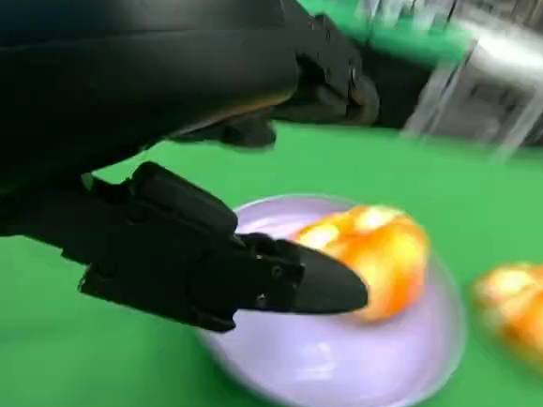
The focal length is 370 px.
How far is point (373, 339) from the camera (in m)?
0.265
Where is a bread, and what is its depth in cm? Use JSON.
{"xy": [379, 250], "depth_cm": 28.7}
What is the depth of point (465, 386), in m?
0.256
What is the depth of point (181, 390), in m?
0.213
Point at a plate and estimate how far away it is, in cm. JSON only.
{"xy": [394, 383], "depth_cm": 23.8}
